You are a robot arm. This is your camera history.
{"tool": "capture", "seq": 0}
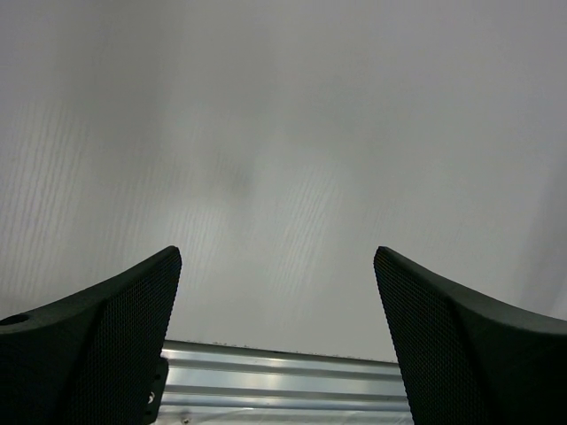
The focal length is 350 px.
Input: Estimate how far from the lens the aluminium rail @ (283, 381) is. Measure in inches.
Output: ~15 inches.
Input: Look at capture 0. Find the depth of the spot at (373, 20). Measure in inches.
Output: ~13 inches.
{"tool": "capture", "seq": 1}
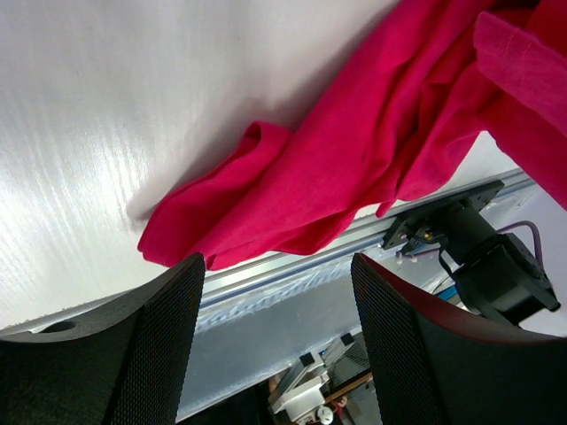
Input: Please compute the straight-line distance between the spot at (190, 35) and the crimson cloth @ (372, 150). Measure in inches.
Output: ~6 inches.
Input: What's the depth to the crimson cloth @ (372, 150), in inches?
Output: ~10 inches.
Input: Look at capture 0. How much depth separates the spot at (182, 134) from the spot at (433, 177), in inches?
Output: ~3 inches.
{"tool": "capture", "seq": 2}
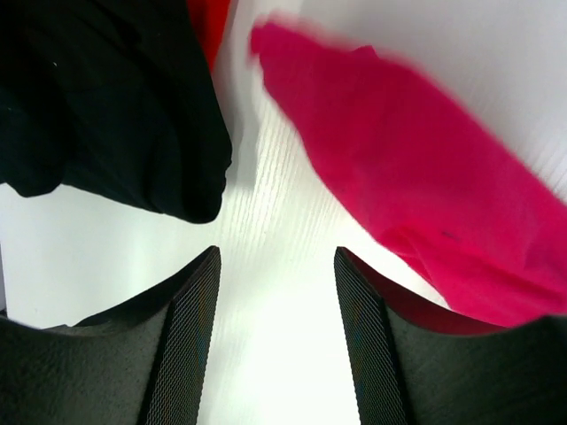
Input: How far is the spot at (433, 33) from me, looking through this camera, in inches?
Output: ~8 inches.
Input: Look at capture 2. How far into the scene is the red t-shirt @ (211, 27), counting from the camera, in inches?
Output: ~9 inches.
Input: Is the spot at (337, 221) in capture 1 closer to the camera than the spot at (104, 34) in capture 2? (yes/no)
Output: No.
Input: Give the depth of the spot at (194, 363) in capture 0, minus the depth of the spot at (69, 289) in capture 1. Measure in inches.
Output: 5 inches.
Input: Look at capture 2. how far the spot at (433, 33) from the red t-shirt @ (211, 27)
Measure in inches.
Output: ~5 inches.
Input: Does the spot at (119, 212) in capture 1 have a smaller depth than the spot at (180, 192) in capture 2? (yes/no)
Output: Yes.
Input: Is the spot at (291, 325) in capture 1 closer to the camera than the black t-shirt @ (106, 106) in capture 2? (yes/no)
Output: No.
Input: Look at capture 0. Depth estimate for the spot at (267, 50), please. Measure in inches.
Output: ~12 inches.
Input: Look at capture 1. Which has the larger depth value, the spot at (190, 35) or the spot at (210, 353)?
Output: The spot at (210, 353).
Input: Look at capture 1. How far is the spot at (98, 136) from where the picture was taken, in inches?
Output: ~6 inches.
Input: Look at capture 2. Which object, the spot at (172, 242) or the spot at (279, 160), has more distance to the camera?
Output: The spot at (172, 242).
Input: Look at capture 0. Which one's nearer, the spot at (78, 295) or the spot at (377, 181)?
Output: The spot at (78, 295).
